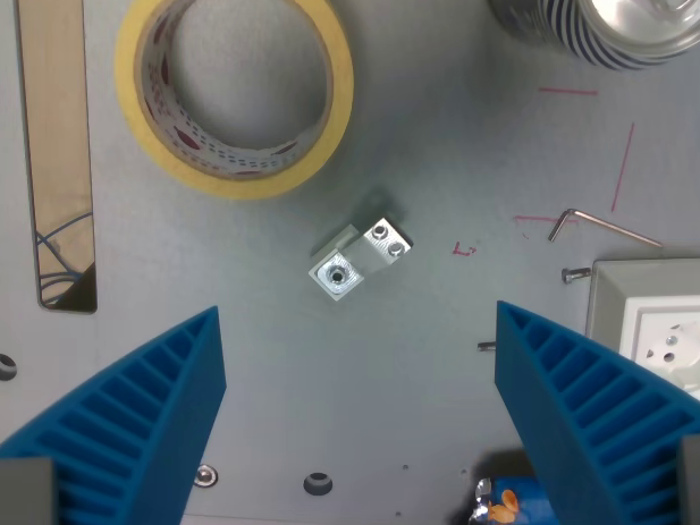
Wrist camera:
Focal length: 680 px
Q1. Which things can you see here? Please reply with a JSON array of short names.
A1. ["roll of yellow tape", "metal can", "small metal bracket", "hex key", "screw", "white socket", "blue snack packet", "blue gripper fingers", "grey table"]

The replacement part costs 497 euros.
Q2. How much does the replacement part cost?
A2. The replacement part costs 497 euros.

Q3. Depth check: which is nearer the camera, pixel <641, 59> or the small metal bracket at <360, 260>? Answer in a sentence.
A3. Pixel <641, 59> sits closer.

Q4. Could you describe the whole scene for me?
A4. A gripper with two blue ribbed fingers is held over a grey work surface with a small silver metal part in the middle. Around it are a roll of yellow tape, a metal can, a hex key, a white socket and a blue packet. There are also some red marks and a few holes in the surface.

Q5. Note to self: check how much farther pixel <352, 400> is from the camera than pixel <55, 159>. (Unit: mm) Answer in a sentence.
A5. I'd say 78 mm.

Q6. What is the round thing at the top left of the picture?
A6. It is a roll of yellow tape.

